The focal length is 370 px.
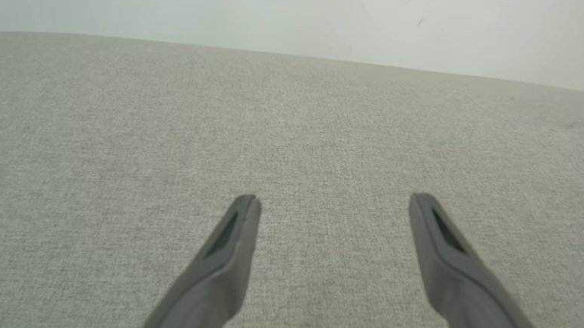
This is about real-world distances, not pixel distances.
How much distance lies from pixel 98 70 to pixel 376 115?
0.762ft

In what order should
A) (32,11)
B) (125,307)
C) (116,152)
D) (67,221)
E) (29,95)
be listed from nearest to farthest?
(125,307), (67,221), (116,152), (29,95), (32,11)

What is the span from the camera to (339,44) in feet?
2.182

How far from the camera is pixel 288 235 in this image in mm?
193

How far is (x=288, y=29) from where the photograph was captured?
0.642 m

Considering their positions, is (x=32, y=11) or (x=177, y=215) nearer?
(x=177, y=215)

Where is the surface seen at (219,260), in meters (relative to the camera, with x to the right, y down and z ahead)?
(-0.015, 0.020, 0.081)

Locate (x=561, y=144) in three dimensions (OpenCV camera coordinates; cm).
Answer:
(22.9, -1.6, 29.6)

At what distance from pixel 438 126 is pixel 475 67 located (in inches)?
20.09

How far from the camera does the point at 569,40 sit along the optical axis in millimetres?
678

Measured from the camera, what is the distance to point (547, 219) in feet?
0.727

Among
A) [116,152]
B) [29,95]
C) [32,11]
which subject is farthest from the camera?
[32,11]

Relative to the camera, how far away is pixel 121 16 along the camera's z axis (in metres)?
0.619

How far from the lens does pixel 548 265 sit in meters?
0.196

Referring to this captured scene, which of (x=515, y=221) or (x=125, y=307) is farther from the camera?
(x=515, y=221)

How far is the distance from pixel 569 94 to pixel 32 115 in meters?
0.542

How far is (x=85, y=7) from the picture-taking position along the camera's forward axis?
609mm

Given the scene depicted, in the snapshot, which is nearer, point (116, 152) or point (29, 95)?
point (116, 152)

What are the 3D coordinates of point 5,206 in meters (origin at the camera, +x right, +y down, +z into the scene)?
(-0.142, 0.021, 0.193)

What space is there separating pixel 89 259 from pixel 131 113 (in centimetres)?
12.1

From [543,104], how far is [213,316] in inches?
16.51

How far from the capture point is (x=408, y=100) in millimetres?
329

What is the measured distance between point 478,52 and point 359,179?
60.4 centimetres
